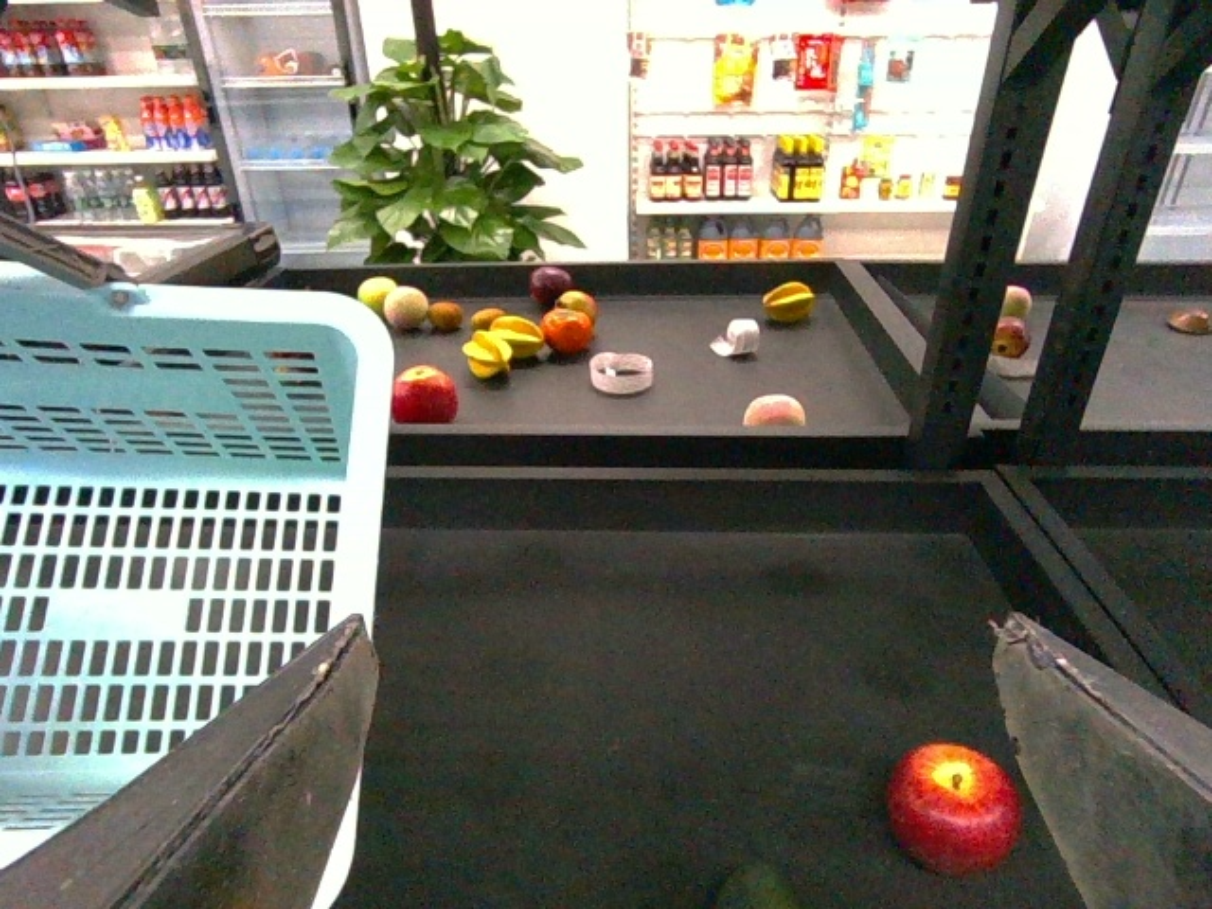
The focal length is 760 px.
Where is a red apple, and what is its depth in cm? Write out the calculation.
Location: (951, 805)
Edge pixels: (954, 743), (954, 875)
Size in pixels = 875 - 743 = 132 px
Physical size: about 8.2 cm
Depth = focal length * physical size / size in pixels = 760 * 8.2 / 132 = 47.2 cm
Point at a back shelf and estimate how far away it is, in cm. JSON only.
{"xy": [682, 406], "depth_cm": 110.5}
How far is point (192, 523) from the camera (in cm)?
49.8
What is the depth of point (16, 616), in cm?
47.2
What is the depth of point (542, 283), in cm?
146.9
